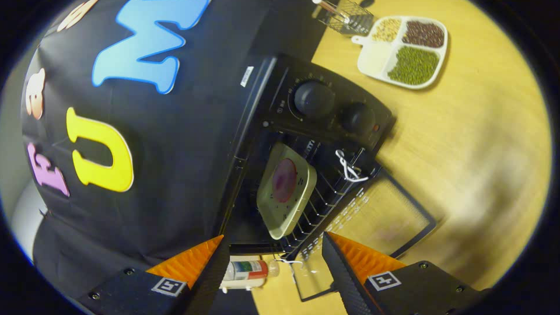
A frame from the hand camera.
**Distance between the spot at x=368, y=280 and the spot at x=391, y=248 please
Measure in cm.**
12.3 cm

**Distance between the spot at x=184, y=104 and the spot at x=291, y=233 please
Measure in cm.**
39.9 cm

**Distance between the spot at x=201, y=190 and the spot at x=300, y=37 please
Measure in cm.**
58.9 cm

